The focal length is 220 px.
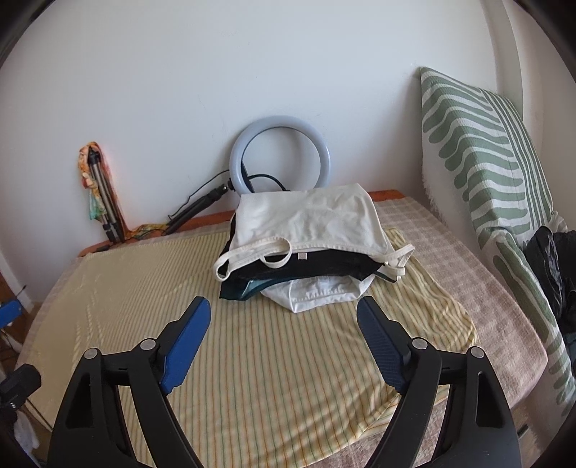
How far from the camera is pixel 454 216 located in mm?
445

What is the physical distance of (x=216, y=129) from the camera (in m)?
0.496

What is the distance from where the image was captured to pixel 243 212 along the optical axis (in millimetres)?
374

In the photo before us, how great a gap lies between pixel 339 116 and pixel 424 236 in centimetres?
36.7

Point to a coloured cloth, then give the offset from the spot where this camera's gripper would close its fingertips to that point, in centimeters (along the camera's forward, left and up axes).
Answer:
[97, 194], offset (34.0, 54.5, 16.5)

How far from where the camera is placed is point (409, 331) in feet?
0.798

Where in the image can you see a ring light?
(281, 158)

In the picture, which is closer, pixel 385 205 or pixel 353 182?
pixel 385 205

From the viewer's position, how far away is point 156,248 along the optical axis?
49.8 centimetres

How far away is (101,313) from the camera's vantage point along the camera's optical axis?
31.9 cm

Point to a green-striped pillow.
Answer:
(482, 173)

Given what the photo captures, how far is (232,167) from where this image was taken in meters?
0.517

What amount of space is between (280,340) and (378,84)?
2.110ft

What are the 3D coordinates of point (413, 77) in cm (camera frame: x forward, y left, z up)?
(43.6, -38.0, 47.4)

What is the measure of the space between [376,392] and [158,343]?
9.04 inches

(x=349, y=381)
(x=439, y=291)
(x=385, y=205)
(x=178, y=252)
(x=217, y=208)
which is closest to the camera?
(x=349, y=381)

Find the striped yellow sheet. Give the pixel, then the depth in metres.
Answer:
[252, 360], 0.249 metres

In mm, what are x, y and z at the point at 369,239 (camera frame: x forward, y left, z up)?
(314, -129, -1)

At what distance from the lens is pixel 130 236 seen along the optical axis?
0.574 m

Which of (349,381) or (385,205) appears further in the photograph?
(385,205)
